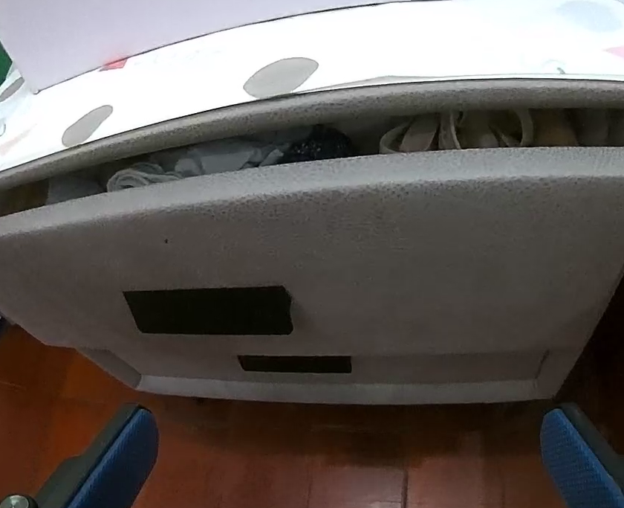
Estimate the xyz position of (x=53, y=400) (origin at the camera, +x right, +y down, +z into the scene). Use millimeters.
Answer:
(-464, 252, 692)

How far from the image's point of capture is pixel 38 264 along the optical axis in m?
0.255

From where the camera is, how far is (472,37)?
0.167 m

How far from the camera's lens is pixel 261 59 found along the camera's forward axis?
19.4cm

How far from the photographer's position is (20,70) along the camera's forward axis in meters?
0.264

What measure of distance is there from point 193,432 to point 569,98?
60.8 cm

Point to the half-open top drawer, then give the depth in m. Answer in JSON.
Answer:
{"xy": [299, 230], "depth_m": 0.196}

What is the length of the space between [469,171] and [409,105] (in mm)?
35

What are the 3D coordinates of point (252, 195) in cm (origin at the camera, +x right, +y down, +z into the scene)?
(-2.4, -2.4, 18.5)

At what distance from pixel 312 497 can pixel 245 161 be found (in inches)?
17.28

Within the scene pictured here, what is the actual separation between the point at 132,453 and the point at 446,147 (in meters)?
0.198

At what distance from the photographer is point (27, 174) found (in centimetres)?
22.2

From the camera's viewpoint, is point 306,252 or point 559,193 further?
point 306,252

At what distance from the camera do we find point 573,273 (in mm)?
194

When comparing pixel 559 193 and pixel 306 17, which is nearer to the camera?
pixel 559 193

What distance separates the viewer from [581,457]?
0.247ft

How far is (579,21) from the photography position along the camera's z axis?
16.3cm
